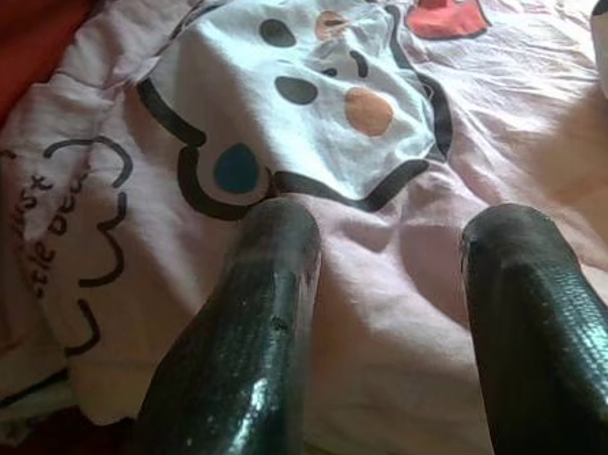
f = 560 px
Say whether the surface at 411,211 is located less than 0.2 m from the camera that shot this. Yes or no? no
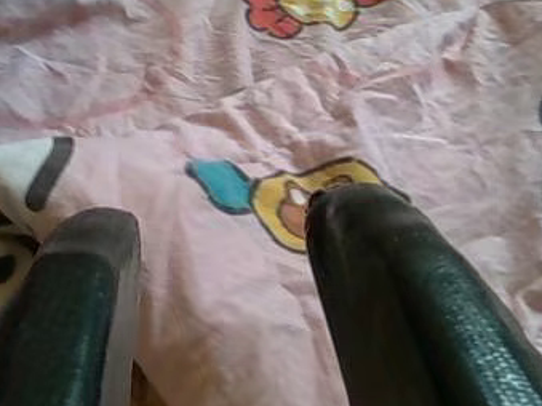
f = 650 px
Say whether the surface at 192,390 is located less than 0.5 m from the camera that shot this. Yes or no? yes
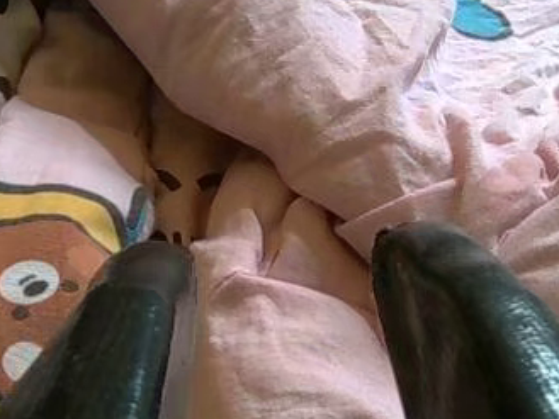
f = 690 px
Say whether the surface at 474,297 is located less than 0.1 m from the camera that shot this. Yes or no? yes
